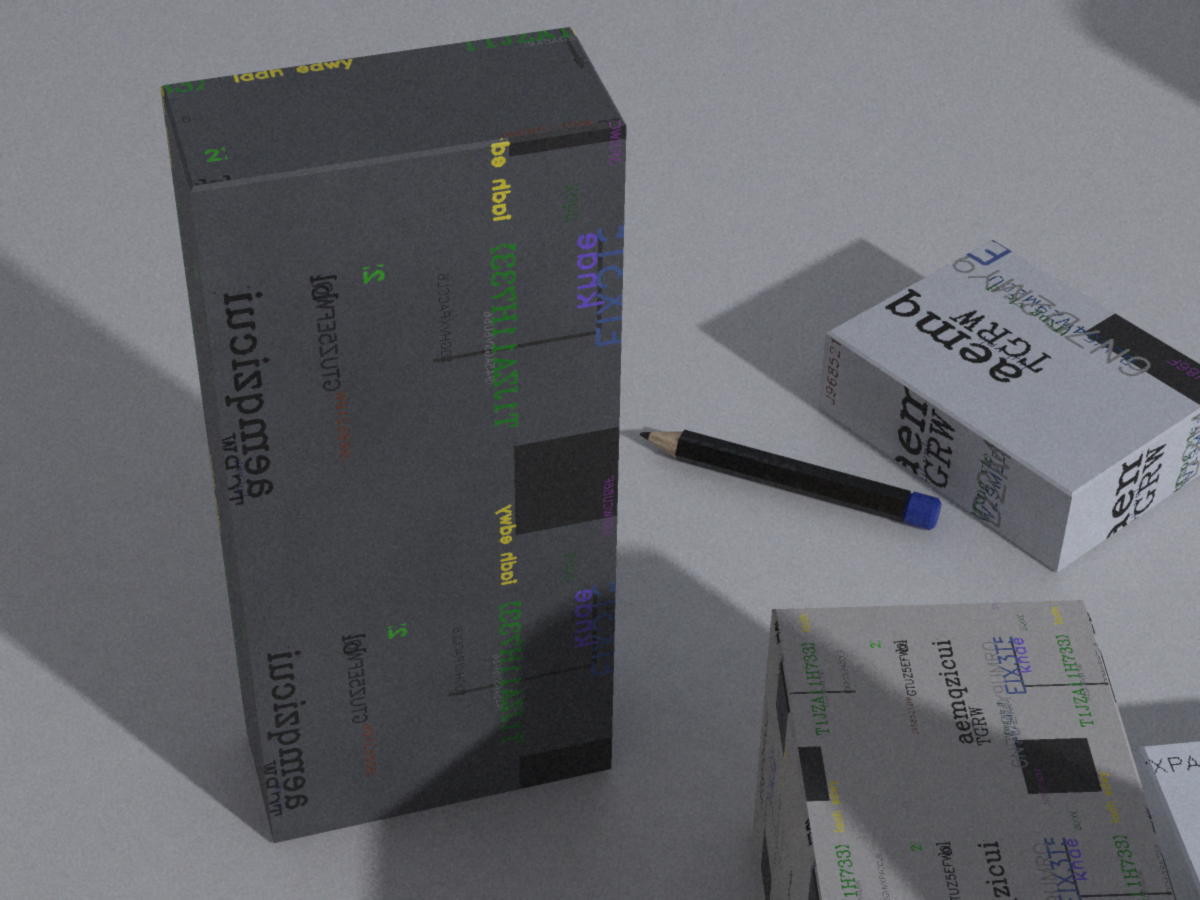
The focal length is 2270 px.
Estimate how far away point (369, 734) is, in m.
0.52
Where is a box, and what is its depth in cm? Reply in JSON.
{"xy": [411, 414], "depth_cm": 45.8}
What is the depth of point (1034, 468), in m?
0.59
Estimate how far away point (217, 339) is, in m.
0.43
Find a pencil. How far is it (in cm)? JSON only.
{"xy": [800, 477], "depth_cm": 61.8}
